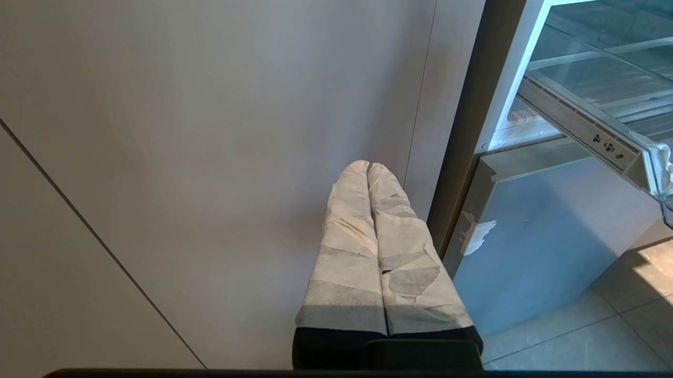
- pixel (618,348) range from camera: 1067 mm
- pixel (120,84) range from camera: 328 mm
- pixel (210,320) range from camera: 675 mm
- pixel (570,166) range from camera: 535 mm
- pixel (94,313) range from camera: 551 mm
